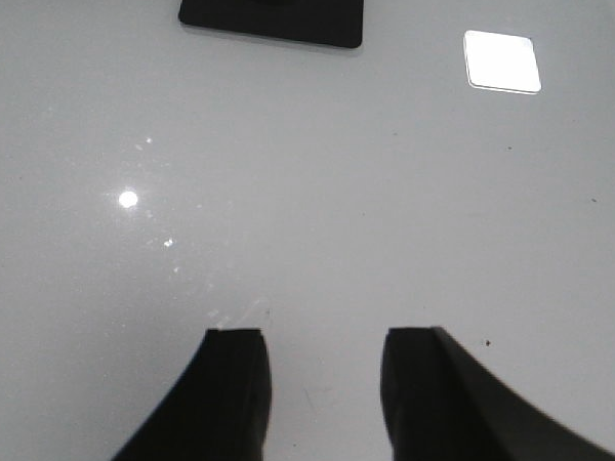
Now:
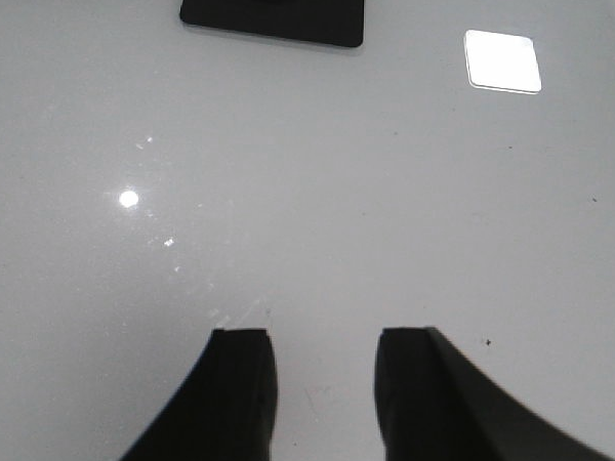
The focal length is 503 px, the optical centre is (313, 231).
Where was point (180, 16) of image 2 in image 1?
[179, 17]
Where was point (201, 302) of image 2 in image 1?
[200, 303]
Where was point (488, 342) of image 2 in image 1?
[488, 343]
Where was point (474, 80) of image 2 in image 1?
[473, 80]
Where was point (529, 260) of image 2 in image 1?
[529, 260]
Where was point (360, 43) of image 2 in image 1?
[359, 44]
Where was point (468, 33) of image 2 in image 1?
[468, 33]
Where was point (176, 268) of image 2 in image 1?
[176, 269]
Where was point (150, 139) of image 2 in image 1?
[149, 140]
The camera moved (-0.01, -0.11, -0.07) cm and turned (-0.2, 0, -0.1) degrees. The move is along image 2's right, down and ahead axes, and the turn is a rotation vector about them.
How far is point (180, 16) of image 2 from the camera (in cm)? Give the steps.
In image 1: (179, 17)
Lens distortion: small
Without the rotation = (179, 17) rotated by (0.2, 0, 0.1) degrees = (179, 15)
Parallax in x = 179 − 180 = -1 px, too small to triangulate
Depth by eye ≈ 45.0 cm
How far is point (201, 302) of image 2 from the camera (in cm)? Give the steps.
In image 1: (200, 303)
Lens distortion: small
Without the rotation = (200, 303) rotated by (0.2, 0, 0.1) degrees = (200, 301)
Parallax in x = 200 − 201 = -1 px, too small to triangulate
Depth by eye ≈ 33.3 cm
